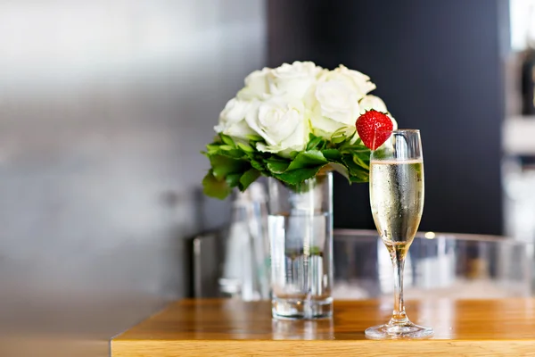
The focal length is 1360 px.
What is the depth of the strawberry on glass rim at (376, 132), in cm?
145.2
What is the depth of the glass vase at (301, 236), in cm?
161.0
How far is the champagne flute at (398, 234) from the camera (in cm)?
144.8
